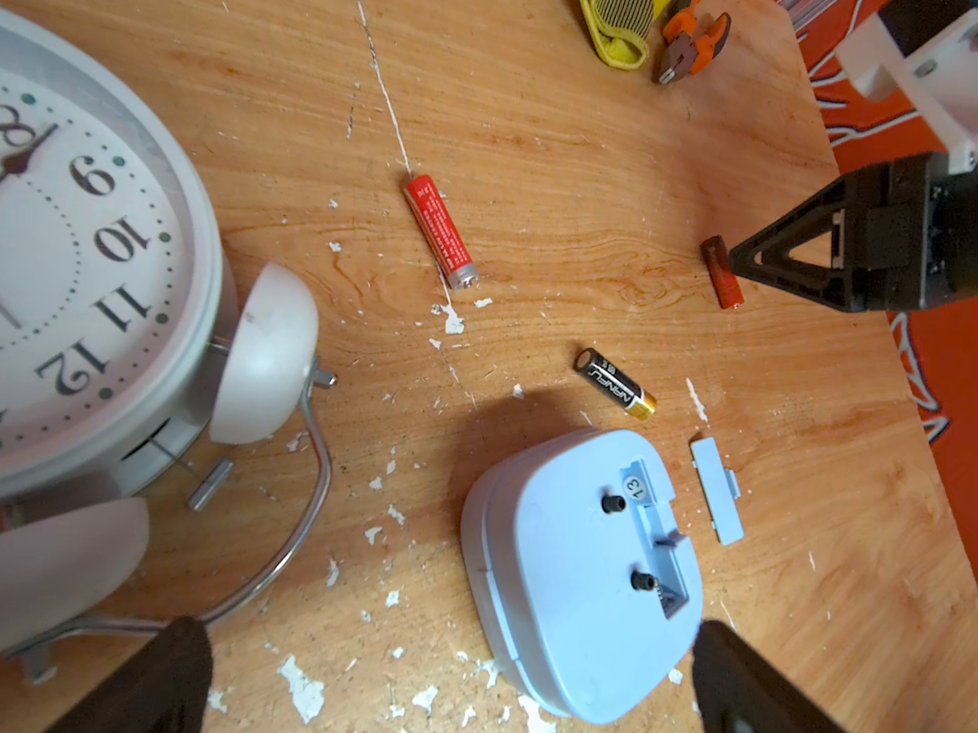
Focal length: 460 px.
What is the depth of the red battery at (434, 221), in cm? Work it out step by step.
True span ≈ 4.9 cm
Endpoints: (414, 180), (467, 286)
Span in pixels = √((467 − 414)² + (286 − 180)²) = 119 px
Depth = focal length × true span / span in pixels = 460 × 4.9 / 119 = 18.9 cm
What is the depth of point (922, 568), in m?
0.400
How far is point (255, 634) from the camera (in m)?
0.144
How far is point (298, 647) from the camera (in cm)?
15.0
